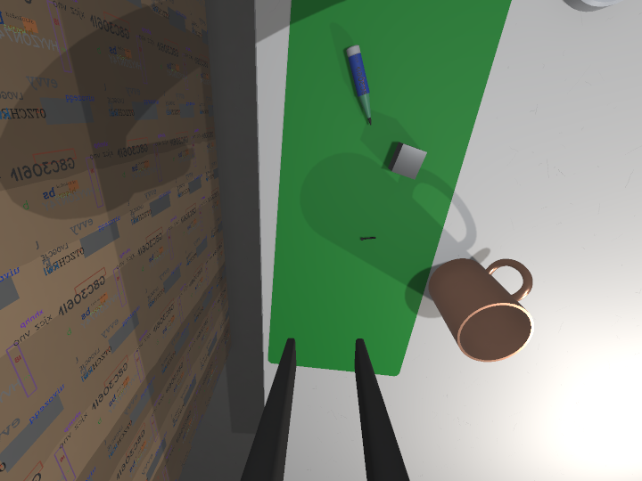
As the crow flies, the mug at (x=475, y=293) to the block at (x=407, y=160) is 18.3 centimetres.
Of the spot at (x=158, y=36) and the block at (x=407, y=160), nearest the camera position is the block at (x=407, y=160).
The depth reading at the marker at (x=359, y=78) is 34.3 centimetres.
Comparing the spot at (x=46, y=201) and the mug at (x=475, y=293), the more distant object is the spot at (x=46, y=201).
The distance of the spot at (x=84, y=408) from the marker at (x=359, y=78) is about 76.4 centimetres.
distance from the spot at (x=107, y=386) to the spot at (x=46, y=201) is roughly 41.6 centimetres
